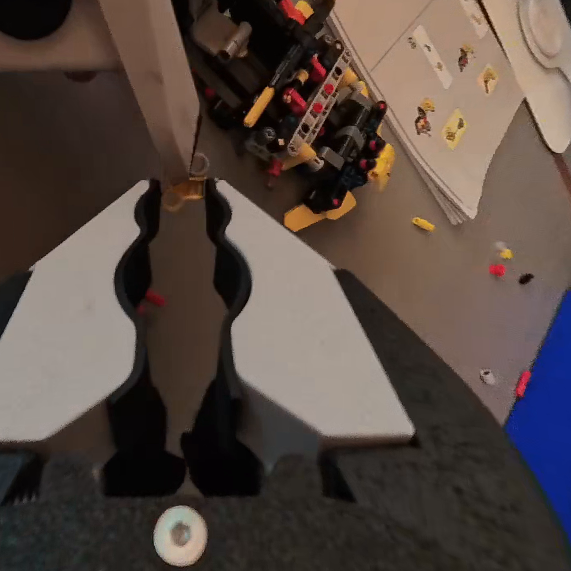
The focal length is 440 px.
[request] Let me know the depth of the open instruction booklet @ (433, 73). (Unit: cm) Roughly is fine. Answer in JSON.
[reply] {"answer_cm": 36}
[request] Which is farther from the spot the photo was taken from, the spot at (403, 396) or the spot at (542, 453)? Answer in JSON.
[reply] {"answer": "spot at (542, 453)"}
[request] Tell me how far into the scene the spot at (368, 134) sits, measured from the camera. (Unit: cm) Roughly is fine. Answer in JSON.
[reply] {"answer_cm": 27}
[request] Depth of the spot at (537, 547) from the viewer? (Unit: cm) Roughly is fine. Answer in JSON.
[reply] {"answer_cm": 6}
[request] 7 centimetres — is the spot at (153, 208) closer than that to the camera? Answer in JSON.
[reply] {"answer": false}
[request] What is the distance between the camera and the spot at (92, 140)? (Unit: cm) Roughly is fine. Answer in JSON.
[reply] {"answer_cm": 18}
